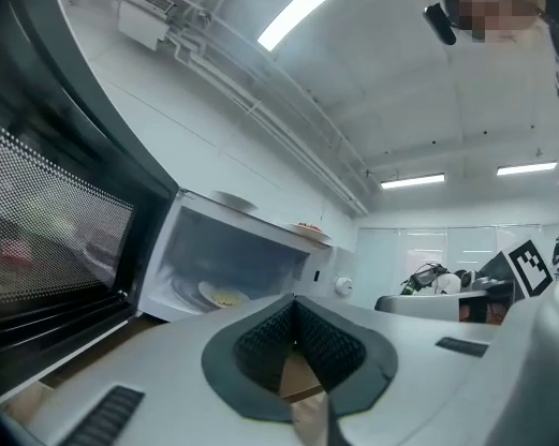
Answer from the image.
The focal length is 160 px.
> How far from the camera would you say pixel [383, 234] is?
3.44 m.
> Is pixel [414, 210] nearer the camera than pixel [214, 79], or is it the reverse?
Pixel [214, 79].
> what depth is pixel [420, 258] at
2.66 m.
